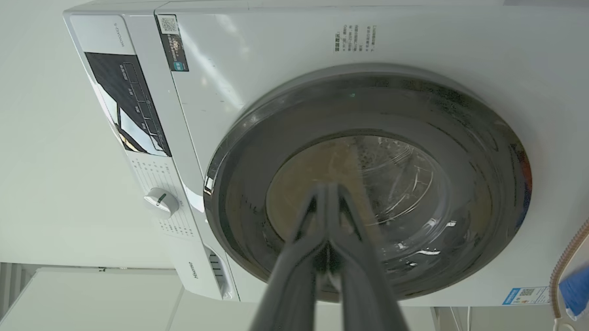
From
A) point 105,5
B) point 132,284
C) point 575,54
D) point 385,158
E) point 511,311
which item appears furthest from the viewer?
point 132,284

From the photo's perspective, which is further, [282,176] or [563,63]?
[282,176]

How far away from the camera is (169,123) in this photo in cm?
46.7

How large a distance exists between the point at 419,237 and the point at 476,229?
0.11 meters

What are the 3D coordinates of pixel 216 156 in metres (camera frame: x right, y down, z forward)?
(-0.100, -0.011, 0.425)

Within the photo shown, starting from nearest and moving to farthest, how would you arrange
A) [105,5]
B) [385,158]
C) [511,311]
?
1. [105,5]
2. [385,158]
3. [511,311]

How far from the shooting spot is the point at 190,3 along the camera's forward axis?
0.39 m

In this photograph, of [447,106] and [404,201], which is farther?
[404,201]

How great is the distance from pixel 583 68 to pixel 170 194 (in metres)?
0.62

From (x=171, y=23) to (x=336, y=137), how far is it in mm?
241

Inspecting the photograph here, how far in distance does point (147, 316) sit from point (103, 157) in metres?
0.60

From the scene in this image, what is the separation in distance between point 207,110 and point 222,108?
21 millimetres

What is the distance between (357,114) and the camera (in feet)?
1.26

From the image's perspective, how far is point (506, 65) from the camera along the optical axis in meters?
0.37

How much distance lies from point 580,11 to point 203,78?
1.451 feet

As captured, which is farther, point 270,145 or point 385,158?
point 385,158

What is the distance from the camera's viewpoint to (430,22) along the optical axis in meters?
0.35

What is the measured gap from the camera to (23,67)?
1.00m

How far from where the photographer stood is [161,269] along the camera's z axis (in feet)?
4.53

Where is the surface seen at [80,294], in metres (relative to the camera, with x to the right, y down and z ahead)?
(-0.857, 0.516, 1.332)

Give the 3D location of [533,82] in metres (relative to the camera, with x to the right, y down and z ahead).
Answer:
(0.296, -0.104, 0.375)

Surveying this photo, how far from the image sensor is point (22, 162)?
1.17 meters

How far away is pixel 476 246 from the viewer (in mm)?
508
